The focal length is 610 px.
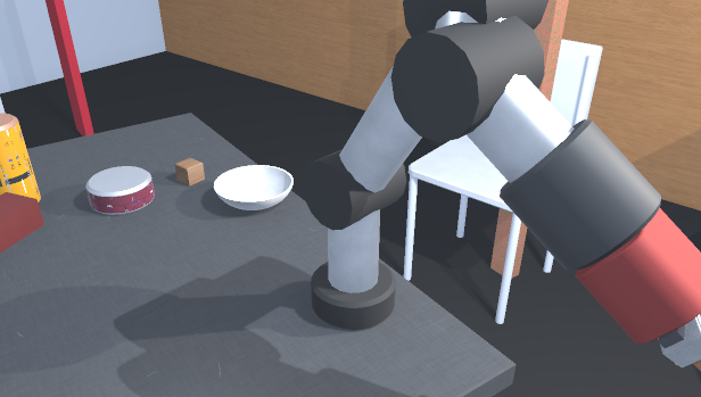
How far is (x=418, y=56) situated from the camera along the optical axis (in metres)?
0.377

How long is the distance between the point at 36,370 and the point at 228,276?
0.700 feet

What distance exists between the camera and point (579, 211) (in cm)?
35.9

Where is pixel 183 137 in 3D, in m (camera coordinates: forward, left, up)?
(1.042, 0.283, 0.104)

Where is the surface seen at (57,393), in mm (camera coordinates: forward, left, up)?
(543, 263, -175)

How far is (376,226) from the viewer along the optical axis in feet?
1.940

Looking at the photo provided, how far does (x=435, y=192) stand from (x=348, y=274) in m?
2.284

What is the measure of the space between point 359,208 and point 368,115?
8.8 centimetres

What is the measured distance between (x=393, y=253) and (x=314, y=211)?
1.857 metres

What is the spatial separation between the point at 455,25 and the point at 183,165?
1.940ft

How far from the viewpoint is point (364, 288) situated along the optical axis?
2.021 feet

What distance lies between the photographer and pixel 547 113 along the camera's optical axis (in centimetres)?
37.5

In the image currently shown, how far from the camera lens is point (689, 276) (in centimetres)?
35.6

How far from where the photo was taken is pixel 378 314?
2.019 ft

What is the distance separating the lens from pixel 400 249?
7.999 ft

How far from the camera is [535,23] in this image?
0.429 m

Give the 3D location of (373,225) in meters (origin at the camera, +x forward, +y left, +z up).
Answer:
(0.586, -0.022, -0.026)
